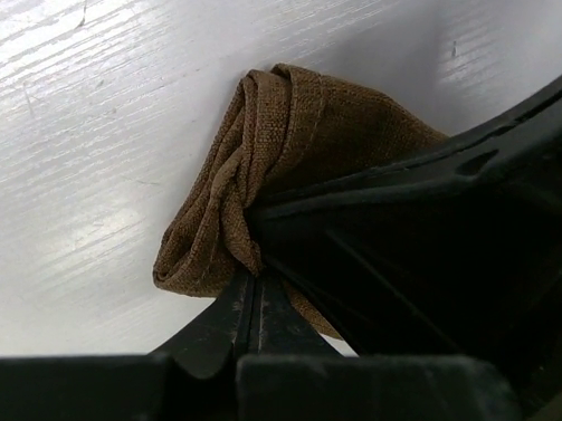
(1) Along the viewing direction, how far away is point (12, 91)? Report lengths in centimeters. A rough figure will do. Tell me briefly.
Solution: From the lens, point (12, 91) is about 13 cm away.
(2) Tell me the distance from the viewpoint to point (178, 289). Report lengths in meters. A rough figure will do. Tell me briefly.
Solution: Point (178, 289) is at a depth of 0.14 m.
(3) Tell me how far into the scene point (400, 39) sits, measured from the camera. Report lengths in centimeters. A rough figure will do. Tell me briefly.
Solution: In camera coordinates, point (400, 39) has a depth of 14 cm.
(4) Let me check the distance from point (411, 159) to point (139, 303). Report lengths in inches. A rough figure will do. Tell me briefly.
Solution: Going straight from point (411, 159) to point (139, 303) covers 5 in.
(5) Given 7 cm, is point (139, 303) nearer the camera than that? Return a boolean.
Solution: false
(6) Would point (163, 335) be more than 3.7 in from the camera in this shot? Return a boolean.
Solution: true
